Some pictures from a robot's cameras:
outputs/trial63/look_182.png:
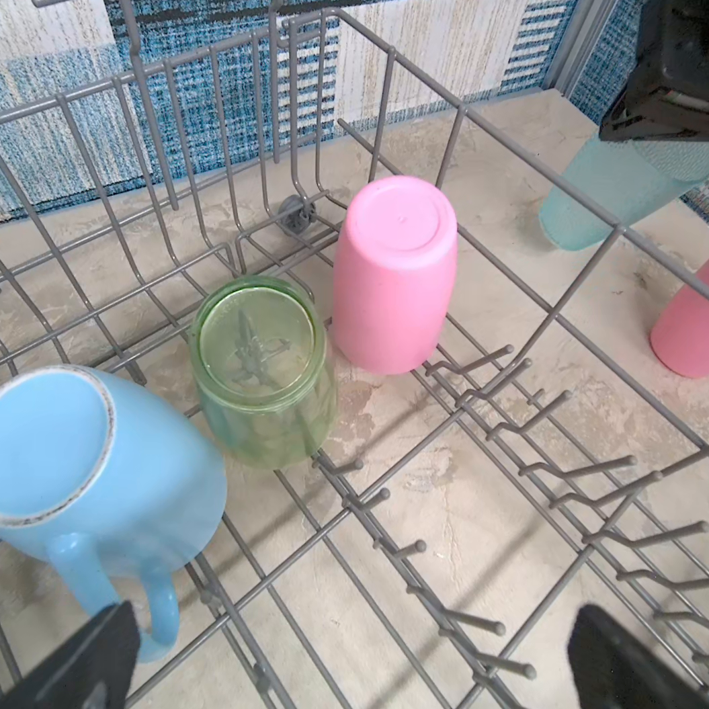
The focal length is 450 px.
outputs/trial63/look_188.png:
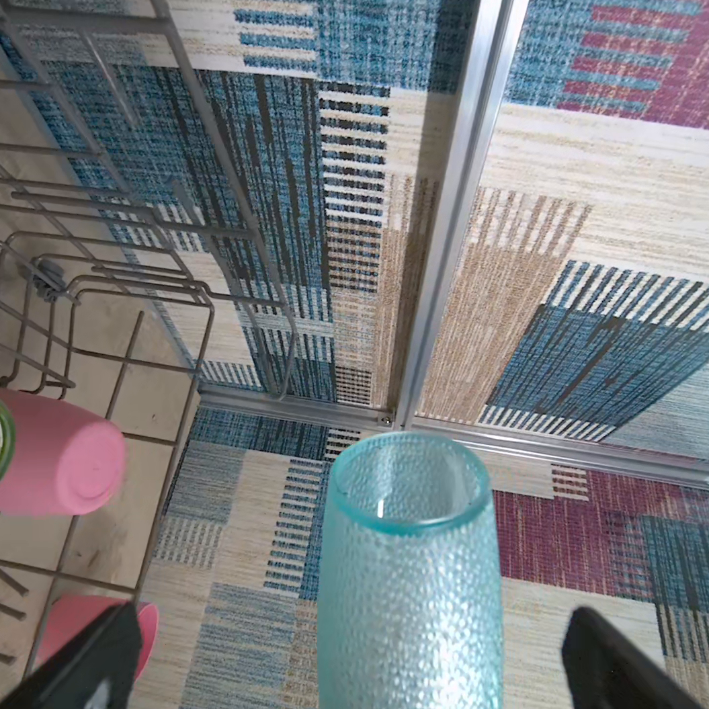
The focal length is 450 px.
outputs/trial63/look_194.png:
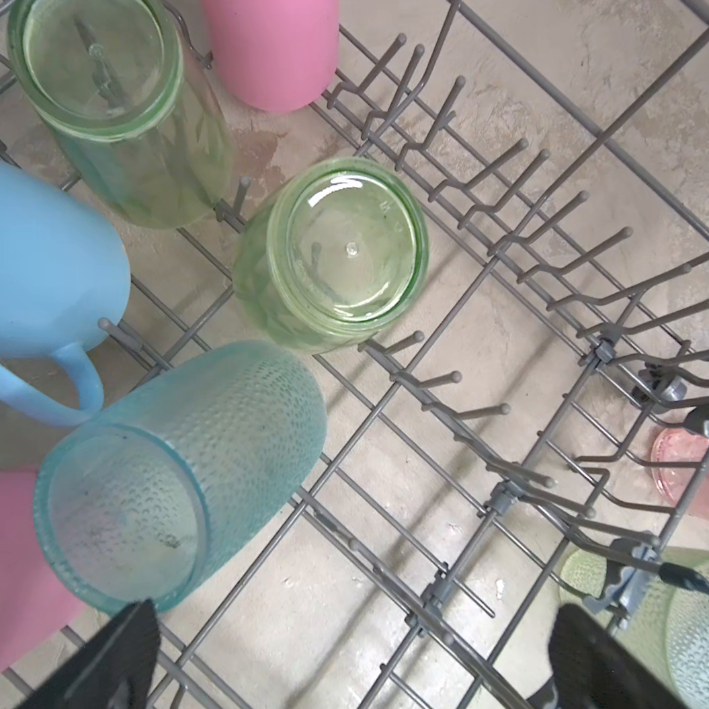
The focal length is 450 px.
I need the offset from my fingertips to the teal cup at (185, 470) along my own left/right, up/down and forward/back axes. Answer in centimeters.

left: 4.6, up: 0.6 and forward: 4.4

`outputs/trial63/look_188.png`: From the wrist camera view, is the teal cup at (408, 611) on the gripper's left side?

nope

